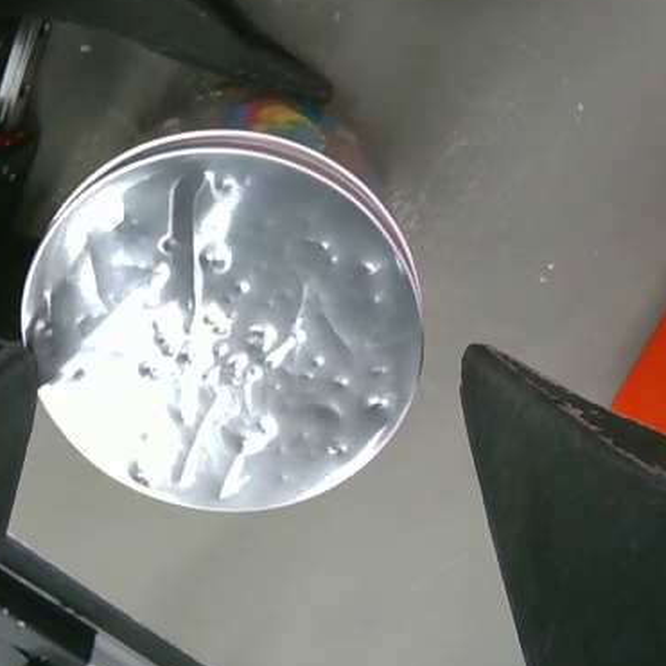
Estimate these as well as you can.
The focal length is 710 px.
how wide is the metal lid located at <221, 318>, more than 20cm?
No.

